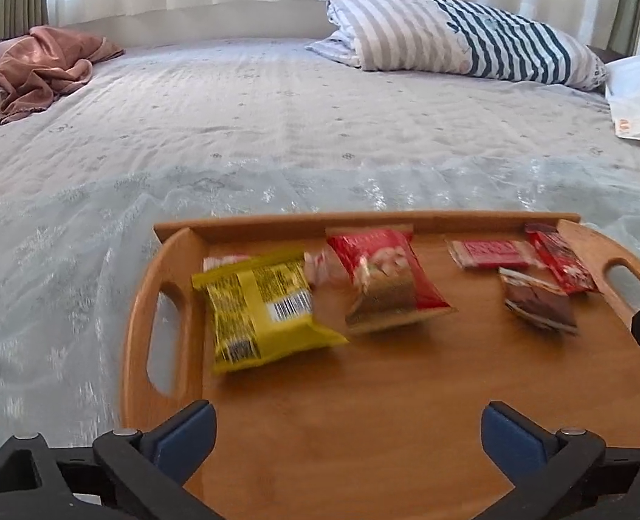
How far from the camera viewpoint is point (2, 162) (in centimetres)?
52.6

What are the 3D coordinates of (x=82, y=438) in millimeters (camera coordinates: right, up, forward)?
(-122, -87, 194)

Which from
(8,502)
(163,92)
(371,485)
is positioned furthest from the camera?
(163,92)

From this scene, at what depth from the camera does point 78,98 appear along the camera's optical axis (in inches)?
31.35

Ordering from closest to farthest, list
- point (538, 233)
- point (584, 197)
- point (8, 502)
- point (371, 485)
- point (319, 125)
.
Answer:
point (8, 502)
point (371, 485)
point (538, 233)
point (584, 197)
point (319, 125)

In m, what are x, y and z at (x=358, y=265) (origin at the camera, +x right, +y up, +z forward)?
(0.024, -0.003, 0.277)

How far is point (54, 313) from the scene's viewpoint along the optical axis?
263 mm

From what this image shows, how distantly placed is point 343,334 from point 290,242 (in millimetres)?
104

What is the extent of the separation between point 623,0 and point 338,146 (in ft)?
5.856

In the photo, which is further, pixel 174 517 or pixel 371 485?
pixel 371 485

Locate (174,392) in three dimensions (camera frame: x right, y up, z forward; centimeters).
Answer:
(-7.5, -6.6, 21.6)

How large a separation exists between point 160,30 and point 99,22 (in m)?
0.236

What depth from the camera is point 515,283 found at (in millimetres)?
304

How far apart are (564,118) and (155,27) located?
4.393 ft

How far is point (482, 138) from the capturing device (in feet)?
2.116

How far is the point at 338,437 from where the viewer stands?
0.686ft

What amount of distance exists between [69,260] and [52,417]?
14.6cm

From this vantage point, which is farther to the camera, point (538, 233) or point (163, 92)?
point (163, 92)

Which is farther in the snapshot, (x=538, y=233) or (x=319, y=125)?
(x=319, y=125)

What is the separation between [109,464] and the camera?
0.256 feet

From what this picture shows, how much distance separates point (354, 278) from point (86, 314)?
0.176 m

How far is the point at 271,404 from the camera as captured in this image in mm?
224

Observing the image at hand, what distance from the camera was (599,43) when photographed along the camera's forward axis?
1.506 meters
